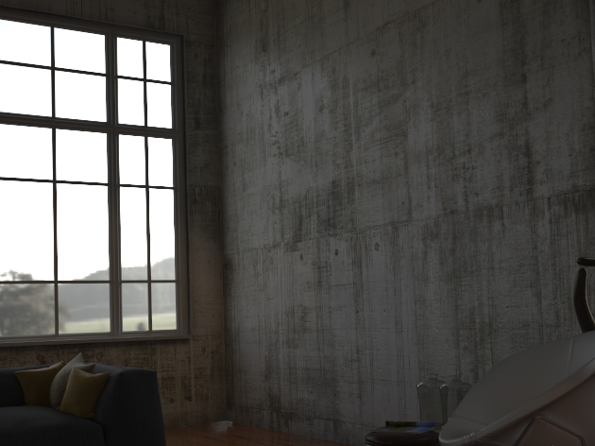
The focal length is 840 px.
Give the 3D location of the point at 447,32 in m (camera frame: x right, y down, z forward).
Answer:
(1.13, -1.43, 6.36)

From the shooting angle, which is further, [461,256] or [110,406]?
[461,256]

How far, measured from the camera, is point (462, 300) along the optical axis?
20.0ft

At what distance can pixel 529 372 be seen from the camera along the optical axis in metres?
3.96

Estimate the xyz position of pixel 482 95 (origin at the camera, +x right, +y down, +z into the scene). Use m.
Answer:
(1.32, -0.90, 6.01)

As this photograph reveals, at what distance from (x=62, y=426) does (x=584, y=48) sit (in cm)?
398

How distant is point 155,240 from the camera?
9.17 metres

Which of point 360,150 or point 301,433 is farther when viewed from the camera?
point 301,433

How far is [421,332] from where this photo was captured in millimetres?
6486

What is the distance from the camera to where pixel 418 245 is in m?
6.55

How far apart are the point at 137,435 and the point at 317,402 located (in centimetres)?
279

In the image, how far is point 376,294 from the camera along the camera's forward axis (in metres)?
7.00

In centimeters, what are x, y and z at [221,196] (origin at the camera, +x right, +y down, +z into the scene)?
(-86, -30, 955)

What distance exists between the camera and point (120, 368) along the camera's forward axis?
214 inches

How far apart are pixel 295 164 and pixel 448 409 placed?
136 inches

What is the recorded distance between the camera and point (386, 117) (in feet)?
22.8

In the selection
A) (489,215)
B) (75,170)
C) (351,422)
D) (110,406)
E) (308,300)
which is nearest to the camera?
(110,406)

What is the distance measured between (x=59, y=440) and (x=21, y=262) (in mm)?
3755

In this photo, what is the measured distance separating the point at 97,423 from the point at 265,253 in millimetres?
3658

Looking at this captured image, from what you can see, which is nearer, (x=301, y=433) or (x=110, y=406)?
(x=110, y=406)

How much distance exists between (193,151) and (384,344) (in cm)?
367

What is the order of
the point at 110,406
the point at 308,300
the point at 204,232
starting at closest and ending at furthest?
the point at 110,406, the point at 308,300, the point at 204,232

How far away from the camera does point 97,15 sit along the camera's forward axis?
29.7 feet
